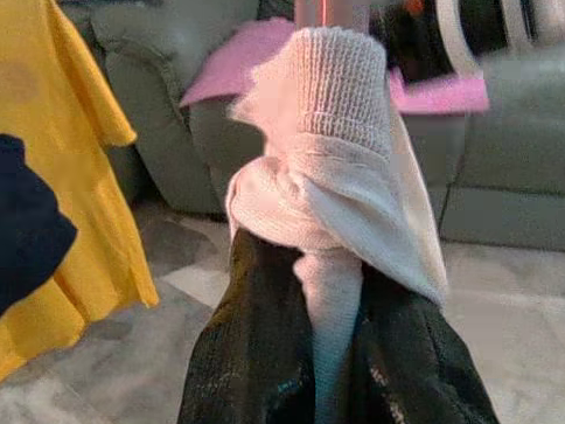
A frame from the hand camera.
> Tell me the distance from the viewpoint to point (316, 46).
About 7.5 cm.
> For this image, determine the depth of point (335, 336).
About 6.5 cm.
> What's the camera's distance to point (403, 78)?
About 31.6 cm.
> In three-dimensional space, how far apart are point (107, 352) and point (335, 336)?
About 100.6 cm.
